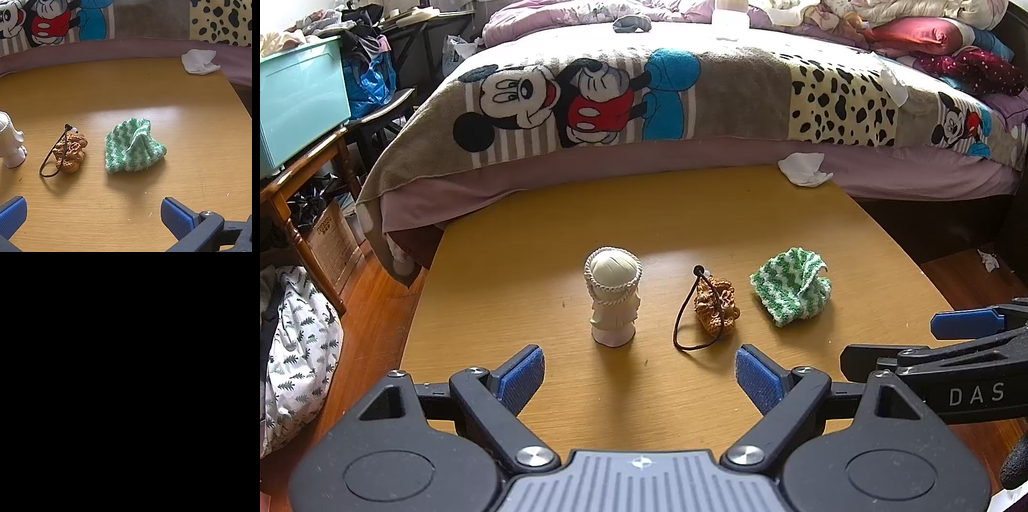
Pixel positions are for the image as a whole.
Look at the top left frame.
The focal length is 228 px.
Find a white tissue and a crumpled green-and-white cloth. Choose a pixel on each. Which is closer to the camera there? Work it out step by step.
White tissue: pixel (198, 61), depth ≈ 43.7 cm
Crumpled green-and-white cloth: pixel (133, 146), depth ≈ 27.7 cm
Depths: 27.7 < 43.7
Closer to the camera: crumpled green-and-white cloth
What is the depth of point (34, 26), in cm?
45.4
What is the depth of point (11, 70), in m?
0.543
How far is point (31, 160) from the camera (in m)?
0.337
